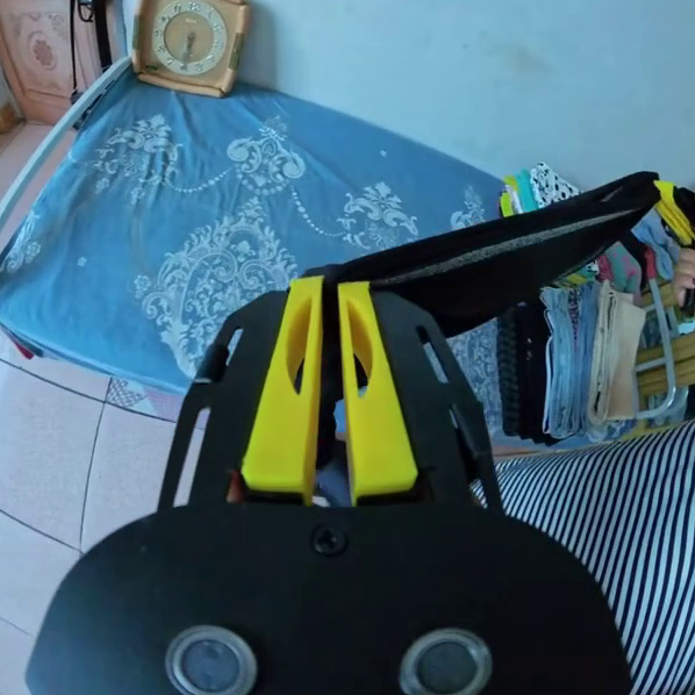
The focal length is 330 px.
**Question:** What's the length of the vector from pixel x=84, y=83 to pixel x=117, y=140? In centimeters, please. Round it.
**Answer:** 80cm

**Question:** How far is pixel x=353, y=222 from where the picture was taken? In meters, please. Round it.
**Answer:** 1.39m

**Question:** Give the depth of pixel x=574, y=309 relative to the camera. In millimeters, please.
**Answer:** 1170mm

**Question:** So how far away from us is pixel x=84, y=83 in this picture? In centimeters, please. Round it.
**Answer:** 109cm

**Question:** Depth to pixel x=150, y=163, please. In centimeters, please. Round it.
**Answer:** 109cm

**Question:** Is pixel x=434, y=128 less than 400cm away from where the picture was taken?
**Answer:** yes

